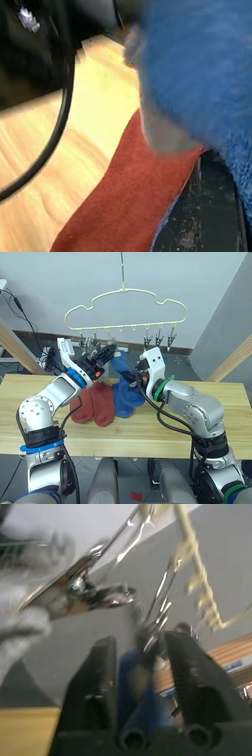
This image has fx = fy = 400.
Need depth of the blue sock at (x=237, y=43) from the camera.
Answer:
Roughly 0.086 meters.
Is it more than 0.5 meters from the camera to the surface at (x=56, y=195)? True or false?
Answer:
False.
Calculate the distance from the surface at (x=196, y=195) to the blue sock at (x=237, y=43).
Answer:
I'd say 0.038 meters.
